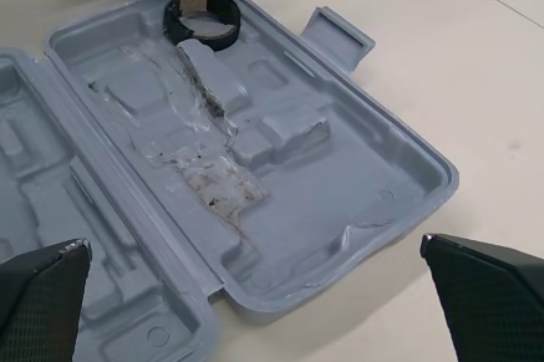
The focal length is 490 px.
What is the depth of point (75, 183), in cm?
21.8
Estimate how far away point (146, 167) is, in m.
0.222
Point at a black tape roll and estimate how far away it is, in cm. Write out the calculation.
Location: (196, 3)
Edge pixels: (165, 14), (240, 25)
Apparent span = √((240 - 165)² + (25 - 14)²) = 76 px
Real span ≈ 4.4 cm
Distance from the camera = focal length × real span / apparent span = 490 × 4.4 / 76 = 28.4 cm
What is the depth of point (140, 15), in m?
0.289
